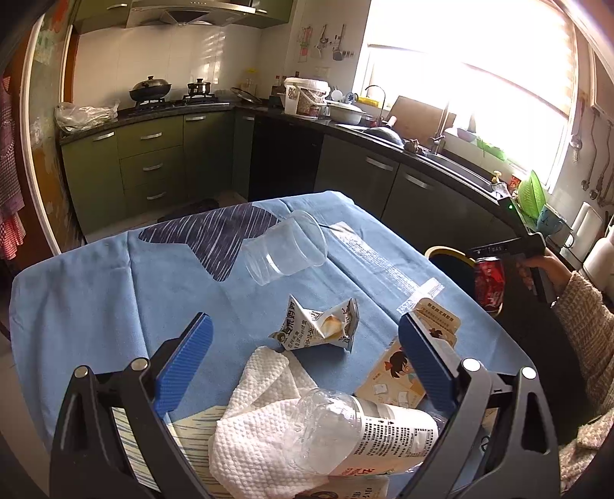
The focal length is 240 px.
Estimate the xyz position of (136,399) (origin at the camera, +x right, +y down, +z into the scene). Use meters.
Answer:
(-0.050, 0.044, 0.047)

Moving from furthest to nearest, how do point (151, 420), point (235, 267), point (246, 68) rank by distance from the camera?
point (246, 68) → point (235, 267) → point (151, 420)

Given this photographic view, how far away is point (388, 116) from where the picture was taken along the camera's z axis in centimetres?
122.7

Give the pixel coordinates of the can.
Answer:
(489,282)

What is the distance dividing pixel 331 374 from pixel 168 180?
1.69m

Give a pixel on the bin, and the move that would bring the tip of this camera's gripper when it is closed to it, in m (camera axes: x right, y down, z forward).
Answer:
[447,252], offset (0.372, -0.031, 0.405)

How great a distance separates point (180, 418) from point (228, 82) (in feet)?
7.91

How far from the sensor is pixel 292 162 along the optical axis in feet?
4.07

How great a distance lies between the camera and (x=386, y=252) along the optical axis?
15.12 inches

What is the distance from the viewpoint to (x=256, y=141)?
4.612ft

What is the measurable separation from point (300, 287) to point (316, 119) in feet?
3.60

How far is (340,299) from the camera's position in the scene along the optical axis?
0.29m

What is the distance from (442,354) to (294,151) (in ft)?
4.18

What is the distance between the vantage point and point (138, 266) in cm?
25.1

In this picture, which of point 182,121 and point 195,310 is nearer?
point 195,310

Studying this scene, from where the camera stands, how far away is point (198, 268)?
0.925 feet

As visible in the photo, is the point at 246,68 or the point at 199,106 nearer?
the point at 199,106

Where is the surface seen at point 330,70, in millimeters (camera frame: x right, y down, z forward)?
(195, -1358, 1377)

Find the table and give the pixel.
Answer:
[77,292]

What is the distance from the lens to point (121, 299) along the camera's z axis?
213 millimetres
